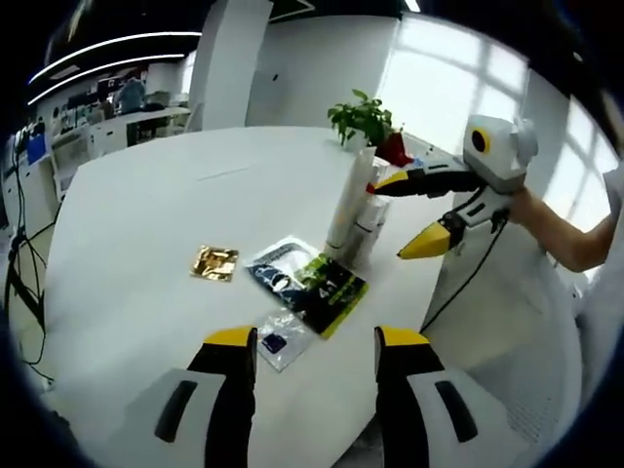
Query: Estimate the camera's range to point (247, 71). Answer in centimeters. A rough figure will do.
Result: 213 cm
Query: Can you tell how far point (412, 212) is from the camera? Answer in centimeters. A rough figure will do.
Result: 60 cm
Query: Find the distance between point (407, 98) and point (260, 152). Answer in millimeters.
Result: 2196 mm
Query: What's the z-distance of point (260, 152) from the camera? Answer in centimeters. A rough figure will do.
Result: 71 cm
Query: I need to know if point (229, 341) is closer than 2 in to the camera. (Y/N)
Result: N
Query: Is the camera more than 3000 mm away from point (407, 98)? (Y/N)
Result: N
